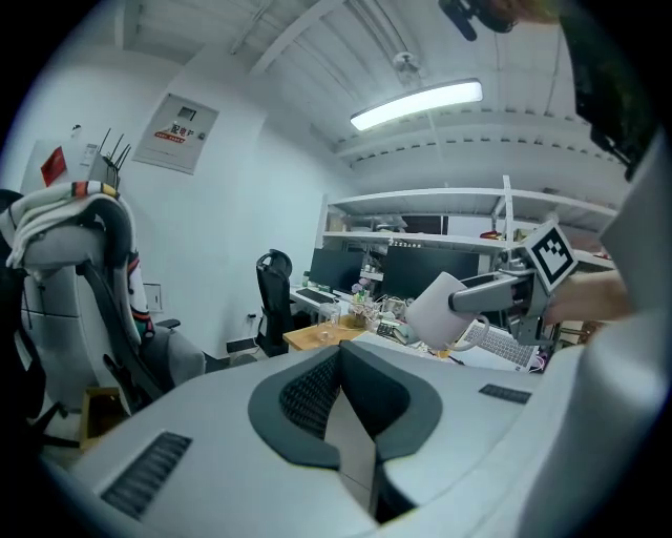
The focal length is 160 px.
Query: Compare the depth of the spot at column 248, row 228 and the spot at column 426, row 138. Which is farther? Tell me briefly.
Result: My answer is the spot at column 426, row 138.
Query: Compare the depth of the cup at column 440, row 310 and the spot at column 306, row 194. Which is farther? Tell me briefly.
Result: My answer is the spot at column 306, row 194.
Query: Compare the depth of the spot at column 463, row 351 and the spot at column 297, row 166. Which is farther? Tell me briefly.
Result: My answer is the spot at column 297, row 166.
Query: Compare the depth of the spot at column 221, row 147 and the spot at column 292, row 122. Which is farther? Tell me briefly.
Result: My answer is the spot at column 292, row 122.
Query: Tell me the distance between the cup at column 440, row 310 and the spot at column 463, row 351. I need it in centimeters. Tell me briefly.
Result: Roughly 68 cm in a straight line.
